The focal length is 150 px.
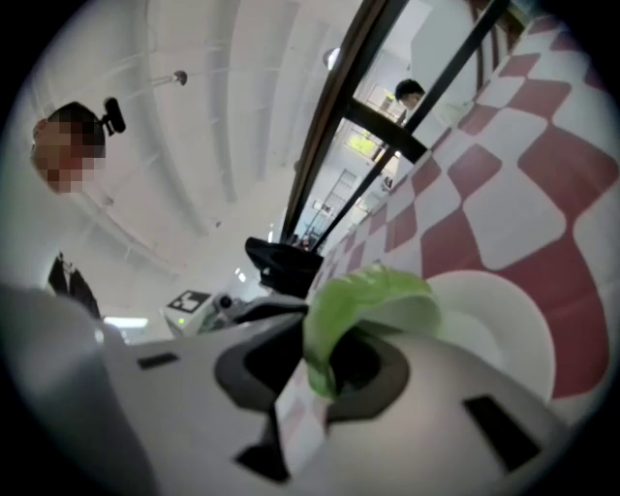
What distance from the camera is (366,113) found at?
28.4 cm

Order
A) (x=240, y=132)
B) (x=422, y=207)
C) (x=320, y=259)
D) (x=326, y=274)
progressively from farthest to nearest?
1. (x=240, y=132)
2. (x=320, y=259)
3. (x=326, y=274)
4. (x=422, y=207)

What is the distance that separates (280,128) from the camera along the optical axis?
3935mm

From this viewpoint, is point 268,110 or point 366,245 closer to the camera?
point 366,245

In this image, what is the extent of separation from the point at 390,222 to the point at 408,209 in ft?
0.150

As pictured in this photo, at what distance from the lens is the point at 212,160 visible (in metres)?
2.821

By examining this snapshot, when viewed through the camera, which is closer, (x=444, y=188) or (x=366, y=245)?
(x=444, y=188)

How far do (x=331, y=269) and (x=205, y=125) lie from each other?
3696 millimetres

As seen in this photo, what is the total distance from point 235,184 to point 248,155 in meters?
0.955

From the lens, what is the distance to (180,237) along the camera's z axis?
294.2cm

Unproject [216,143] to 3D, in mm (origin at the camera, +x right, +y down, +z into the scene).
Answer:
(-2232, -2332, 2634)

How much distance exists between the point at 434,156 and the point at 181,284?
5.228 meters

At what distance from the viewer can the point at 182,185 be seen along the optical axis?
2.246 m

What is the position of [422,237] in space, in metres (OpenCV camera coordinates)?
(0.139, -0.008, 0.159)

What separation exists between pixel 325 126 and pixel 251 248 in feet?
2.013

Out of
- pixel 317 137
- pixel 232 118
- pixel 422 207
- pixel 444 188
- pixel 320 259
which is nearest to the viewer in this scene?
pixel 444 188

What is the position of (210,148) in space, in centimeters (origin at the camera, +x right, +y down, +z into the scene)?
(-231.0, -216.6, 256.3)

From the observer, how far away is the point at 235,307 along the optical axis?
0.600ft

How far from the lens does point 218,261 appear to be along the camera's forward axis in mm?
3926

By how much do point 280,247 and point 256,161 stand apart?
15.887 ft

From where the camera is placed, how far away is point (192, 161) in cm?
227.0

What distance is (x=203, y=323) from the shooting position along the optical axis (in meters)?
0.146

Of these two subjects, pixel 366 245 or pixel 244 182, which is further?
pixel 244 182
